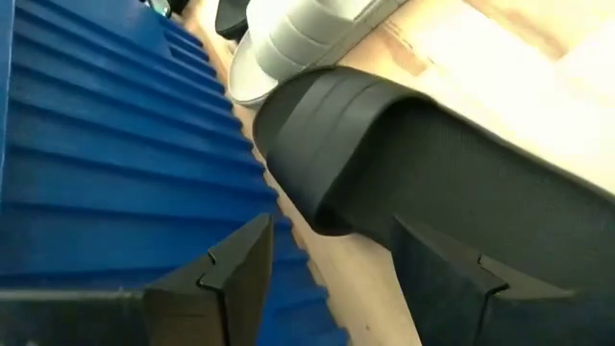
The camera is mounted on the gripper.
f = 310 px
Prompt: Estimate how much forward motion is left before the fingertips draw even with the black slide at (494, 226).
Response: About 41 millimeters, forward only.

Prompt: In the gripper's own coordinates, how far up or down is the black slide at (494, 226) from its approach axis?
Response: The gripper should go 21 millimeters down.

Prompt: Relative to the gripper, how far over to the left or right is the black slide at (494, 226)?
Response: 83 millimeters right.

